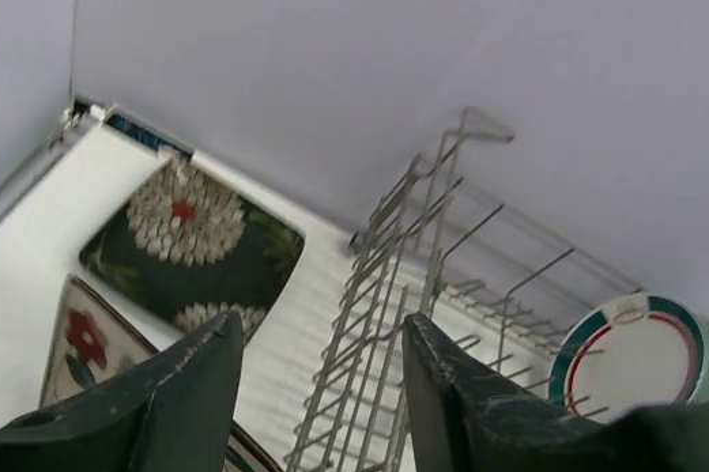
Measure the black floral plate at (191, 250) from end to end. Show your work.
True span ≈ 19.3 cm
Edge pixels: (123, 206), (273, 303)
Span in the image = sqrt((273 - 123)^2 + (303 - 206)^2) = 179 px
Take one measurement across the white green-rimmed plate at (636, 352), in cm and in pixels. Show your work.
True span ≈ 18.2 cm
Edge pixels: (550, 375), (703, 336)
Span in the image = sqrt((703 - 550)^2 + (375 - 336)^2) = 158 px
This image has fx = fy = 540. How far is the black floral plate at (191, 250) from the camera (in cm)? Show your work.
Distance from the camera = focal length * true span / span in the image = 540 * 19.3 / 179 = 58.2 cm
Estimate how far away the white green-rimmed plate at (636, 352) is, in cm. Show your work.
Distance from the camera = focal length * true span / span in the image = 540 * 18.2 / 158 = 62.2 cm
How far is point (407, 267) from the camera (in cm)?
71.7
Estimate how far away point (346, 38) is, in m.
0.53
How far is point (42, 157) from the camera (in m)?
0.62
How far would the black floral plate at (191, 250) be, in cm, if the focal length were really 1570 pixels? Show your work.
Distance from the camera = focal length * true span / span in the image = 1570 * 19.3 / 179 = 169.3 cm
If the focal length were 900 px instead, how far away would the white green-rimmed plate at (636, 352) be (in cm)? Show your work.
Distance from the camera = focal length * true span / span in the image = 900 * 18.2 / 158 = 103.7 cm
